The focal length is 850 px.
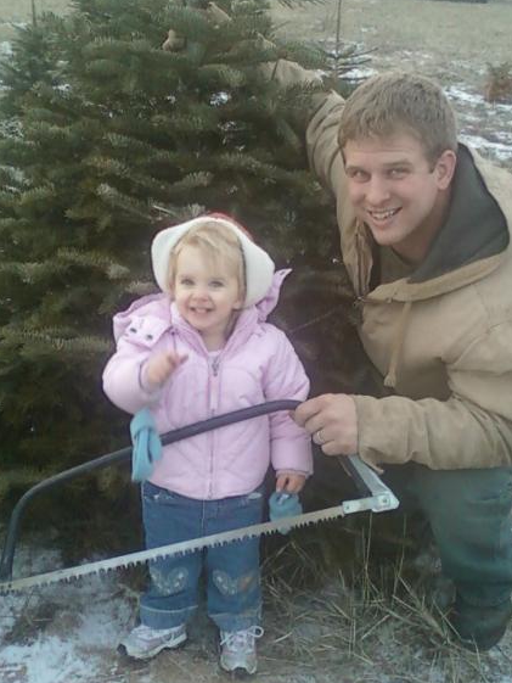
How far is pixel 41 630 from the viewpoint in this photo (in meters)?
2.90

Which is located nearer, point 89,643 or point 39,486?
point 39,486

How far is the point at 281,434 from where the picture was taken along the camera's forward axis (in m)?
2.56

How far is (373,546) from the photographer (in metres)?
3.13

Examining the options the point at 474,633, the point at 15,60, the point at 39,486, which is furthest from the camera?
the point at 15,60

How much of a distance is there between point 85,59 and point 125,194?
50 cm

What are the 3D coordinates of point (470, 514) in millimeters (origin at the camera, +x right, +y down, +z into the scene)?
(650, 525, 2553)

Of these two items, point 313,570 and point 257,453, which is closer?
point 257,453

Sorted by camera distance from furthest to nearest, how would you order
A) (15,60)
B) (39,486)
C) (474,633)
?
1. (15,60)
2. (474,633)
3. (39,486)

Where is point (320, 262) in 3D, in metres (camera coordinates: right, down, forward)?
(0.23, -0.28, 3.04)

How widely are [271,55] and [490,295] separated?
1.13m

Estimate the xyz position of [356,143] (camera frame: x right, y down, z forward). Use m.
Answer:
(0.29, -0.56, 2.38)

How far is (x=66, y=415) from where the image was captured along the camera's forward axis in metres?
3.00

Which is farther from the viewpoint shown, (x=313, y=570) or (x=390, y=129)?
(x=313, y=570)

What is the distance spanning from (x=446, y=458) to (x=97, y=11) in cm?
192

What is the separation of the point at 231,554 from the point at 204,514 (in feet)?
0.69

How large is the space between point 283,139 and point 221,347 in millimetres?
891

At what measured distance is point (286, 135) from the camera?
2.90 meters

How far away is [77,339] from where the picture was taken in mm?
2599

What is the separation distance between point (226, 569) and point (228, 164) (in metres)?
1.30

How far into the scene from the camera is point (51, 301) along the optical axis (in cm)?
272

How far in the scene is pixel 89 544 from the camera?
124 inches

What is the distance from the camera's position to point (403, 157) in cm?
236
